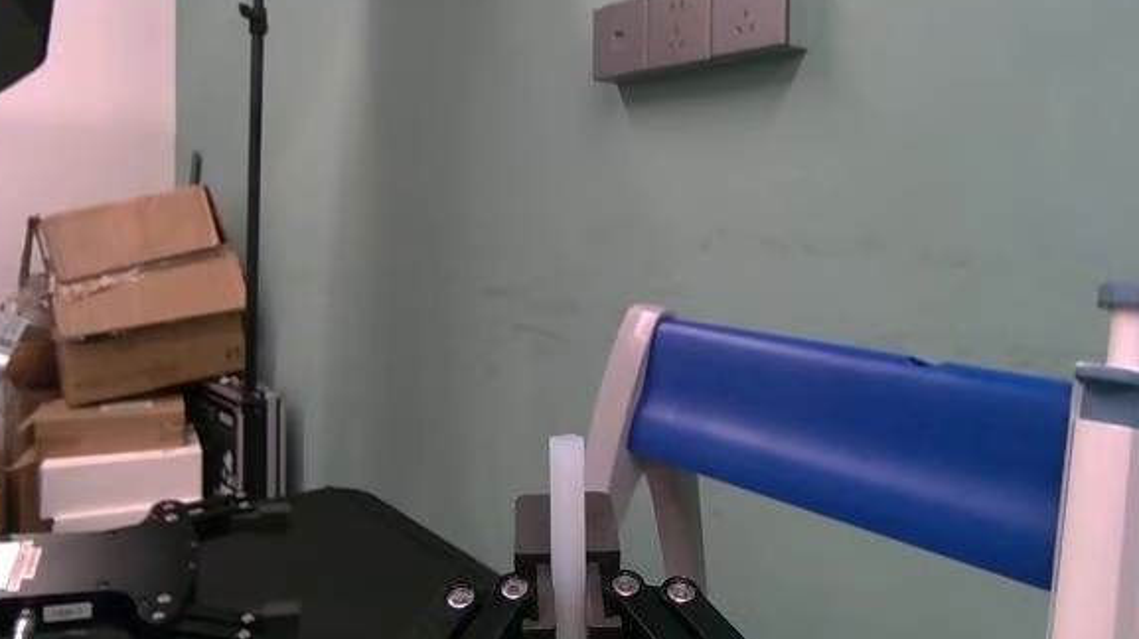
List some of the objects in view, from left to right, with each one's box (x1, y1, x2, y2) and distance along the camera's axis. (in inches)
1. cardboard box: [2, 383, 59, 534], 63.7 in
2. cardboard box: [20, 394, 186, 458], 63.1 in
3. cardboard box: [22, 185, 245, 406], 67.1 in
4. white box: [39, 430, 203, 519], 62.3 in
5. white box: [51, 503, 154, 532], 62.5 in

